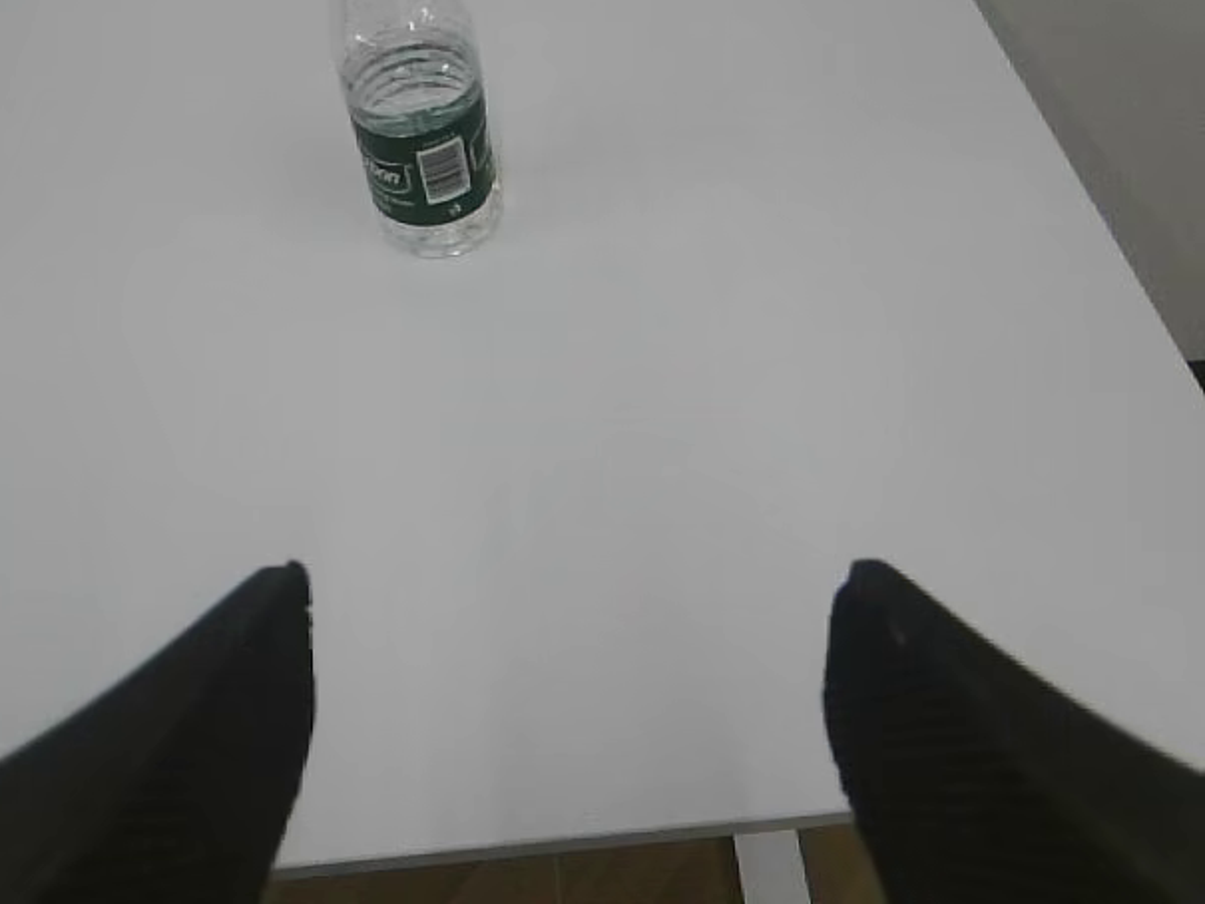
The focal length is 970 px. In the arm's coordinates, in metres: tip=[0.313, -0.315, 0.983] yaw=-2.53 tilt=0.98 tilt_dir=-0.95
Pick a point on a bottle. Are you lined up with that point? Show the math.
Bottle: pixel (417, 120)
Going straight down, the gripper lands at: (558, 842)
Error right in the picture ≈ -0.056 m
Error up in the picture ≈ 0.264 m
Picture right, in the arm's axes = (cos(yaw), sin(yaw)) = (cos(-2.53), sin(-2.53)) = (-0.819, -0.574)
Picture up, in the arm's axes = (-sin(yaw), cos(yaw)) = (0.574, -0.819)
Move = error right × picture right + error up × picture up = -0.056 × (-0.819, -0.574) + 0.264 × (0.574, -0.819) = (0.197, -0.184) m
Target = tip + move = (0.313, -0.315) + (0.197, -0.184) = (0.510, -0.499) m
Distance to move = √(0.197² + (-0.184)²) = 0.270 m
Lined up (within 0.02 m)? 0.270 ≥ 0.02, so no
